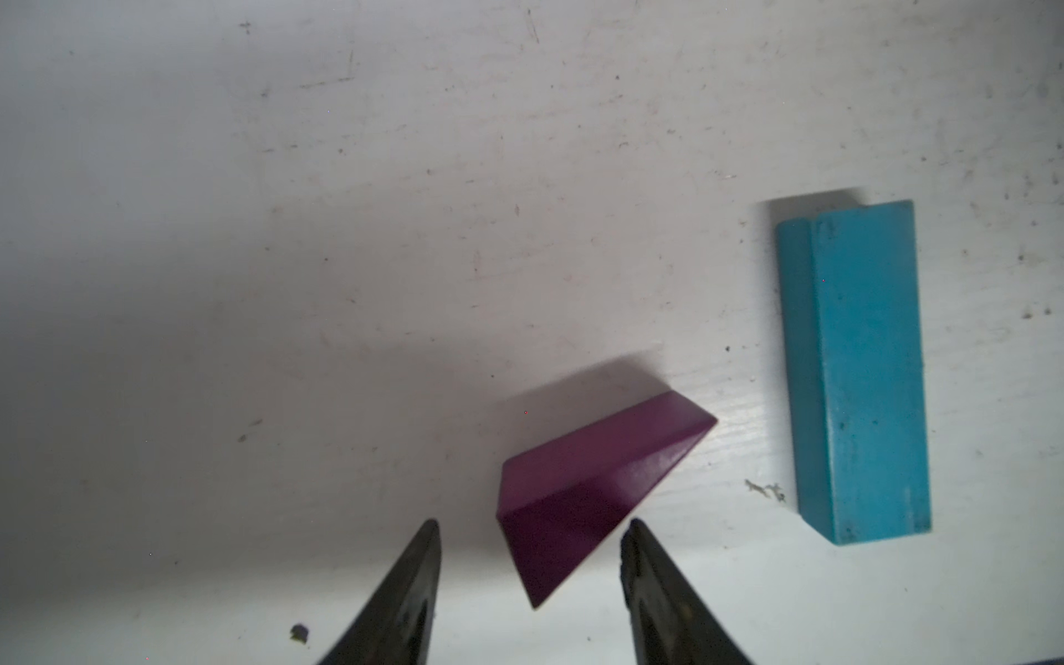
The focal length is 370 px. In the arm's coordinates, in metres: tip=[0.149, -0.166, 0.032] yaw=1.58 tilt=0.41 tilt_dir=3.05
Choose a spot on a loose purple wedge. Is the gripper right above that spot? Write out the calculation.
Loose purple wedge: pixel (588, 489)
Spot straight below the gripper: (530, 536)
Error right in the picture ≈ 0.014 m
Error up in the picture ≈ 0.013 m
Picture right, in the arm's axes = (cos(yaw), sin(yaw)) = (cos(1.58), sin(1.58)) = (-0.009, 1.000)
Picture up, in the arm's axes = (-sin(yaw), cos(yaw)) = (-1.000, -0.009)
Move = error right × picture right + error up × picture up = 0.014 × (-0.009, 1.000) + 0.013 × (-1.000, -0.009) = (-0.013, 0.014) m
New position = tip + move = (0.149, -0.166) + (-0.013, 0.014) = (0.136, -0.152) m
Length of the move = √((-0.013)² + 0.014²) = 0.019 m
Lined up (within 0.02 m)? 0.019 < 0.02, so yes
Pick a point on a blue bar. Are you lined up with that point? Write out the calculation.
Blue bar: pixel (858, 374)
Spot straight below the gripper: (530, 536)
Error right in the picture ≈ 0.091 m
Error up in the picture ≈ 0.036 m
Picture right, in the arm's axes = (cos(yaw), sin(yaw)) = (cos(1.58), sin(1.58)) = (-0.009, 1.000)
Picture up, in the arm's axes = (-sin(yaw), cos(yaw)) = (-1.000, -0.009)
Move = error right × picture right + error up × picture up = 0.091 × (-0.009, 1.000) + 0.036 × (-1.000, -0.009) = (-0.037, 0.091) m
New position = tip + move = (0.149, -0.166) + (-0.037, 0.091) = (0.112, -0.075) m
Length of the move = √((-0.037)² + 0.091²) = 0.098 m
Lined up (within 0.02 m)? 0.098 ≥ 0.02, so no
